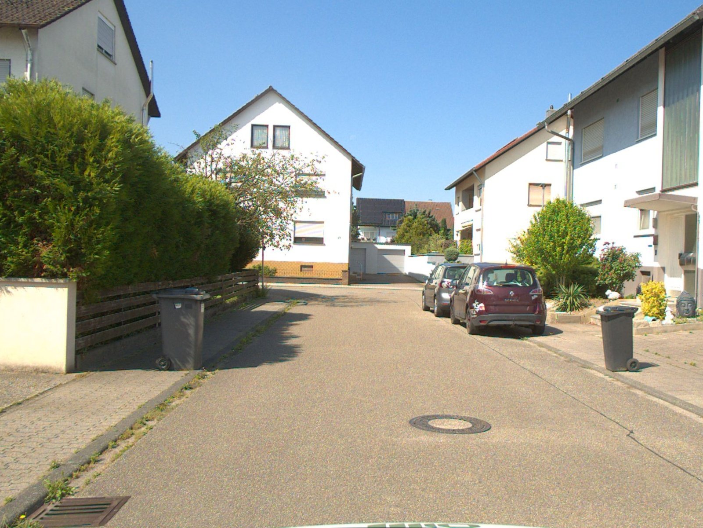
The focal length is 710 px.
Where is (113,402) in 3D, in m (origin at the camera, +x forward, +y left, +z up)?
(7.72, 2.53, -1.41)

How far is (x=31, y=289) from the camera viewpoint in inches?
352

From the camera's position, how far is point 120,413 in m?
7.12

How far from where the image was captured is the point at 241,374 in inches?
382

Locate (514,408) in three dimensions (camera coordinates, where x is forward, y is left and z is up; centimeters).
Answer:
(769, -178, -151)

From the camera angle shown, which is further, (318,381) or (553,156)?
(553,156)

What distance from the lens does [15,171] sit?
899 centimetres

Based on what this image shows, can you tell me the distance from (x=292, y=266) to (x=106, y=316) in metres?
33.5

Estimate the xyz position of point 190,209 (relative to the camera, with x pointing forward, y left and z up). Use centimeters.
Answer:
(1470, 330, 106)

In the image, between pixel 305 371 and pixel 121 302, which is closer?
pixel 305 371

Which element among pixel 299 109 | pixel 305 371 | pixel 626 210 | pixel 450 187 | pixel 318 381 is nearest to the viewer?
pixel 318 381

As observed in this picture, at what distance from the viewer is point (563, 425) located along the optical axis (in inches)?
273

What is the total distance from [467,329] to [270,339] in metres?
5.32

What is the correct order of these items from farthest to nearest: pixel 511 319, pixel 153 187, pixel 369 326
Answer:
1. pixel 369 326
2. pixel 511 319
3. pixel 153 187

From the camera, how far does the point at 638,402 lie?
8319mm

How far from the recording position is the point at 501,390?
28.7 feet

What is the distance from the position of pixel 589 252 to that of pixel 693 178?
13.6 ft

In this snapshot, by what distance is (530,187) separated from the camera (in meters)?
44.3

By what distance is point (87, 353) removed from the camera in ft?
32.2

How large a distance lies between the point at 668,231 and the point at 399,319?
25.6 ft

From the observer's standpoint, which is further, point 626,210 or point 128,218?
point 626,210

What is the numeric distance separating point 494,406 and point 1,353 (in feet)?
20.3

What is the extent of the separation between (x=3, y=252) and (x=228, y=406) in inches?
150
